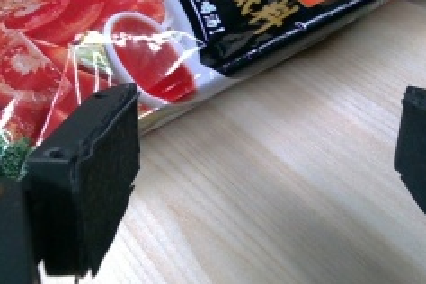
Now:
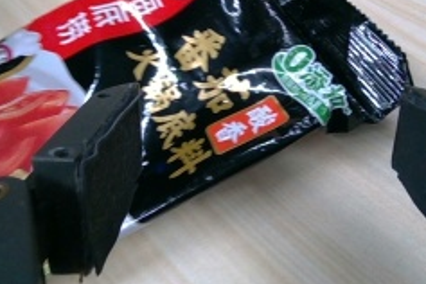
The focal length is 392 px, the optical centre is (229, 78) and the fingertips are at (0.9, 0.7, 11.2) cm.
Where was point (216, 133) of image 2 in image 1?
out of view
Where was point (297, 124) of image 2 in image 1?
out of view
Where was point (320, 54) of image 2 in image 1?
out of view
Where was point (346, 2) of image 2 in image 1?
out of view
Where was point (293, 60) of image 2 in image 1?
out of view
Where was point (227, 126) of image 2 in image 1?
out of view
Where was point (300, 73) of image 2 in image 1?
out of view
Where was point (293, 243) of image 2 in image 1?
[389, 109]
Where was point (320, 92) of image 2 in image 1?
out of view
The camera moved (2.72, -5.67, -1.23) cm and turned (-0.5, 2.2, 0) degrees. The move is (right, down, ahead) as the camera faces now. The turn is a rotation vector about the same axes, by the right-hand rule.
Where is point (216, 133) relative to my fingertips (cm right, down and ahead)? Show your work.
In image 1: out of view, so can't triangulate
Estimated depth ≈ 16.2 cm
Right of the camera = (x - centre x) × depth / focal length = (216 - 229) × 16.2 / 392 = -0.5 cm
Down from the camera = (y - centre y) × depth / focal length = (133 - 78) × 16.2 / 392 = 2.3 cm
From the fingertips = (right, down, depth) - fingertips = (-0.5, 2.3, 16.2) - (0.9, 0.7, 11.2) = (-1.4, 1.6, 5.0) cm
If I closed now, would that point be between the fingertips? no
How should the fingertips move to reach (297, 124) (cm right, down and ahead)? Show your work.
In image 1: out of view, so can't triangulate
Estimated depth ≈ 15.5 cm
Right of the camera = (x - centre x) × depth / focal length = (297 - 229) × 15.5 / 392 = 2.7 cm
Down from the camera = (y - centre y) × depth / focal length = (124 - 78) × 15.5 / 392 = 1.8 cm
From the fingertips = (right, down, depth) - fingertips = (2.7, 1.8, 15.5) - (0.9, 0.7, 11.2) = (1.8, 1.1, 4.3) cm
If I closed now, would that point be between the fingertips? no
